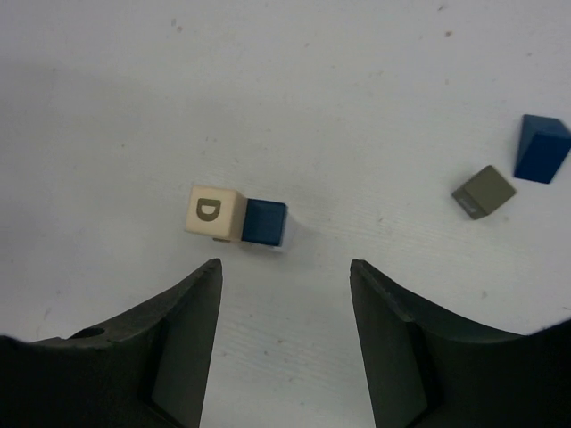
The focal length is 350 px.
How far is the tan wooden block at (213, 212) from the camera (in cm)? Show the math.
Actual span: about 3.4 cm
Opposite edges: (188, 208), (244, 217)
Span in the image = sqrt((244 - 188)^2 + (217 - 208)^2) = 57 px
Distance from the camera = focal length * actual span / span in the image = 350 * 3.4 / 57 = 20.9 cm
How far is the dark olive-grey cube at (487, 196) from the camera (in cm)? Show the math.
Actual span: about 2.9 cm
Opposite edges: (471, 177), (496, 208)
Span in the image = sqrt((496 - 471)^2 + (208 - 177)^2) = 40 px
Distance from the camera = focal length * actual span / span in the image = 350 * 2.9 / 40 = 25.4 cm
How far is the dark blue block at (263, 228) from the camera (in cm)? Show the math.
Actual span: about 2.9 cm
Opposite edges: (261, 244), (268, 201)
Span in the image = sqrt((268 - 261)^2 + (244 - 201)^2) = 44 px
Distance from the camera = focal length * actual span / span in the image = 350 * 2.9 / 44 = 23.1 cm
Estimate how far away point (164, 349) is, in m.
0.080
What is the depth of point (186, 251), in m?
0.321
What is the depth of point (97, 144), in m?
0.357
